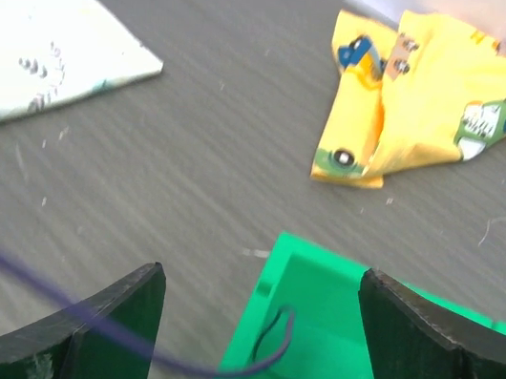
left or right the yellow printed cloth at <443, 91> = right
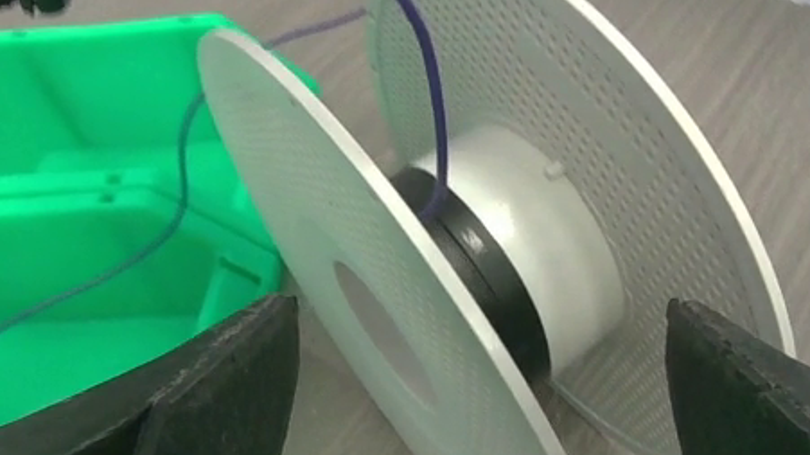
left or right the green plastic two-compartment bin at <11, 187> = left
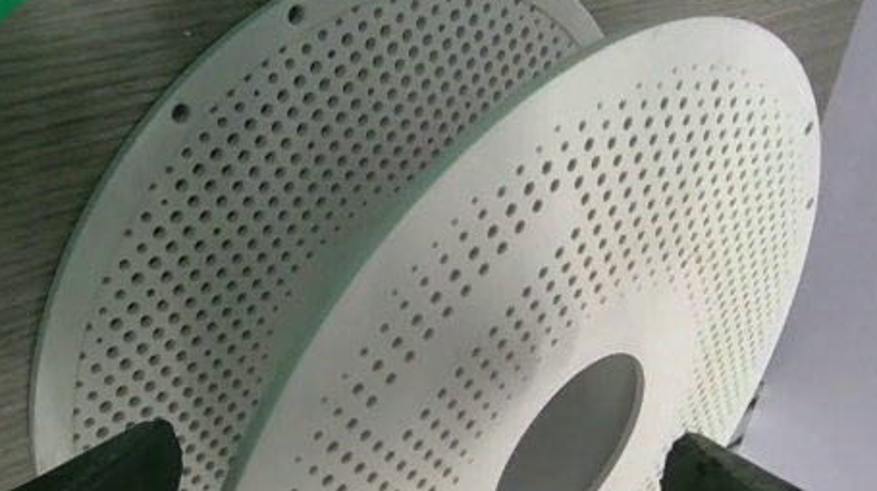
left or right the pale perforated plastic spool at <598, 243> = right
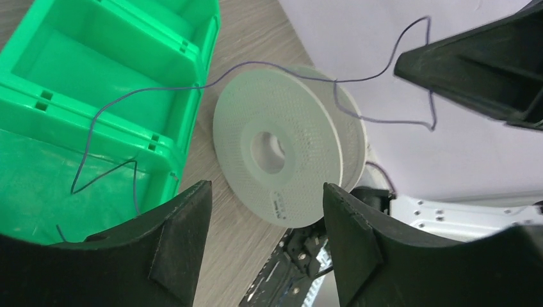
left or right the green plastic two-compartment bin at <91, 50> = left
